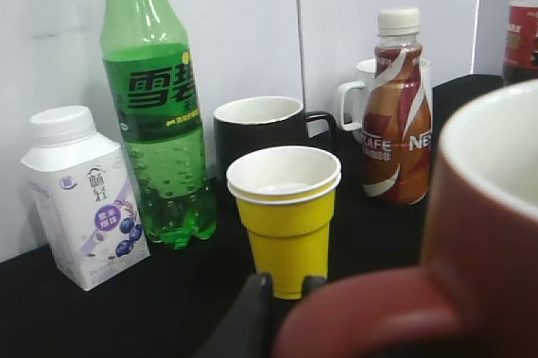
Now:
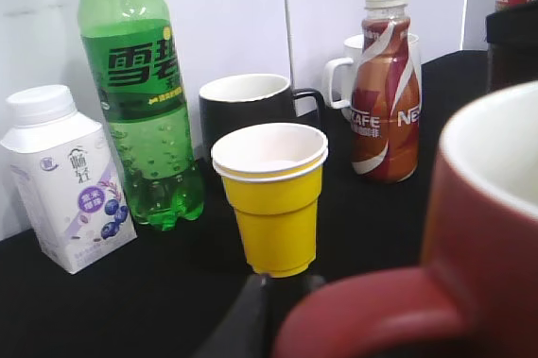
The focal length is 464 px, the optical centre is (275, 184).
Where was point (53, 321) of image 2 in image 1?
[67, 338]
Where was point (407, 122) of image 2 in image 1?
[419, 146]
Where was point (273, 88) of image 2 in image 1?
[287, 111]
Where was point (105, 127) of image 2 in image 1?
[123, 147]
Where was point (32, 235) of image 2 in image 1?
[48, 252]
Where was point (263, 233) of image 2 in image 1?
[275, 255]
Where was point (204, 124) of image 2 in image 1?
[218, 145]
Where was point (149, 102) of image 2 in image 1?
[167, 124]
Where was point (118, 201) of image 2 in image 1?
[133, 220]
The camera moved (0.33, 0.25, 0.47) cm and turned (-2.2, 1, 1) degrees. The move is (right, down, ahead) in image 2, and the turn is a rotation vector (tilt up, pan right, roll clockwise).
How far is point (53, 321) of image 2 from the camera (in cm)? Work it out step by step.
Match in image 1: (67, 338)
Lens distortion: small
Corrected for the turn = (67, 338) rotated by (2.2, -1, -1) degrees = (62, 323)
Shift in x = 62 - 53 = 9 px, too small to triangulate
Depth by eye ~ 27.8 cm
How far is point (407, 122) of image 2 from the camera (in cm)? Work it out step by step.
Match in image 1: (419, 146)
Lens distortion: small
Corrected for the turn = (419, 146) rotated by (2.2, -1, -1) degrees = (410, 126)
Shift in y = 126 - 122 = 4 px, too small to triangulate
Depth by eye ~ 37.3 cm
